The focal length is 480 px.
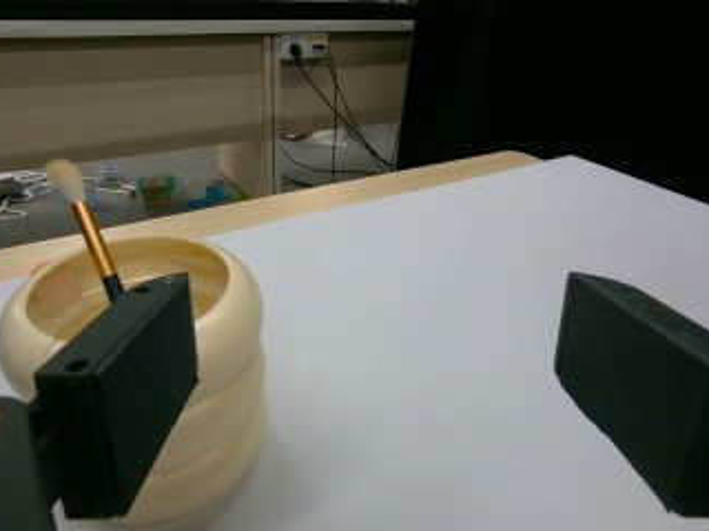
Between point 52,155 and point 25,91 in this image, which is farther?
point 52,155

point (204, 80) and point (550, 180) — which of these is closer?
point (550, 180)

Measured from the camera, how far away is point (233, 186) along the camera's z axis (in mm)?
2046

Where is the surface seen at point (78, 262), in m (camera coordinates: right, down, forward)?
(-0.125, -0.002, 0.212)

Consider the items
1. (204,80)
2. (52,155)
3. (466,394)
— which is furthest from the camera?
(204,80)

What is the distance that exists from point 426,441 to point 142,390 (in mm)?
213

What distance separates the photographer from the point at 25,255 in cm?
42.4

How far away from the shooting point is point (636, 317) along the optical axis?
81 mm

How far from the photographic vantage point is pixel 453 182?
0.630m

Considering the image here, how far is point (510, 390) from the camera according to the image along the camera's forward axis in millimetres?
298

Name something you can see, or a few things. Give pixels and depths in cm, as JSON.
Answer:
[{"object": "holder", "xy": [229, 375], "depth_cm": 18.3}]

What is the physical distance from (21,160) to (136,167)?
2.572 ft

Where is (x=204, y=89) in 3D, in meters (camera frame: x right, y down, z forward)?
(-0.478, -0.563, 1.517)

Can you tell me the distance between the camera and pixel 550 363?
32.2 centimetres

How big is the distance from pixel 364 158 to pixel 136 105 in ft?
3.490

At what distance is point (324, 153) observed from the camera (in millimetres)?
2345

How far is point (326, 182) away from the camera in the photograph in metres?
2.159

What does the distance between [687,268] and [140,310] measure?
0.502m
